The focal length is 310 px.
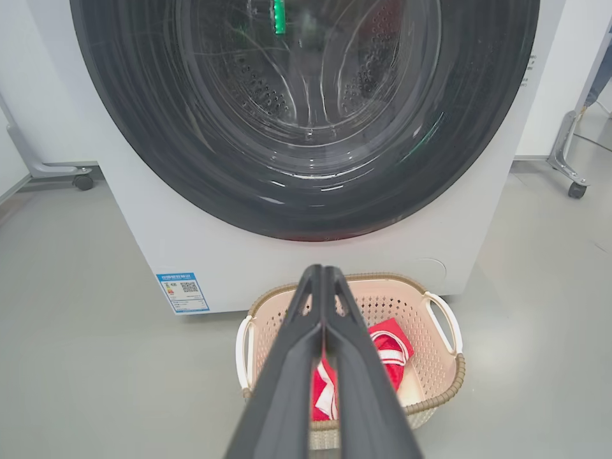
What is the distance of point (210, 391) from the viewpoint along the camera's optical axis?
50.7 centimetres

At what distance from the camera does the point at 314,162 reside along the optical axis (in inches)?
17.63

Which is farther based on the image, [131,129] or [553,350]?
[553,350]

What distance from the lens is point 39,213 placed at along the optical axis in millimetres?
982

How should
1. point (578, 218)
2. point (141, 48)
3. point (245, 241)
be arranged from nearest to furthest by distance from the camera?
1. point (141, 48)
2. point (245, 241)
3. point (578, 218)

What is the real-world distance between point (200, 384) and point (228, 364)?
0.054 metres

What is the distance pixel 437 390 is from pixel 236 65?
1.693 ft

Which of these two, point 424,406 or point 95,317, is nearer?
point 424,406

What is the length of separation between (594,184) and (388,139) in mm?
1080

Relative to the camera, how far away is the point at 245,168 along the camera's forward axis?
0.419 meters

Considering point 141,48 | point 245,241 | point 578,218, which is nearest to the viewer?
point 141,48

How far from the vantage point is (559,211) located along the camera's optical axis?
880mm

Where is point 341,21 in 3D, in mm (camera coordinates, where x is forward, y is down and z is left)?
(372, -247, -42)

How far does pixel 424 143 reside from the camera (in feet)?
1.268

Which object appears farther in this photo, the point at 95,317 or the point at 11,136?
the point at 11,136

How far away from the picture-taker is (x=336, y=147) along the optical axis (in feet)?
1.476

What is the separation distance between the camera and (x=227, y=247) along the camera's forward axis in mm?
514

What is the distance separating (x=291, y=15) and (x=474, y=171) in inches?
12.66

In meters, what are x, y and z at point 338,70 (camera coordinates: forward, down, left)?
(0.405, -0.206, -0.043)

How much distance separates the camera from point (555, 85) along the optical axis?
888mm

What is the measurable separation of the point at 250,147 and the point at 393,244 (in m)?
0.276

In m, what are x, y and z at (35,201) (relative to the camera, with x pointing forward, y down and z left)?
(1.049, -0.093, 0.884)

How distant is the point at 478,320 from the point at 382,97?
1.542 ft
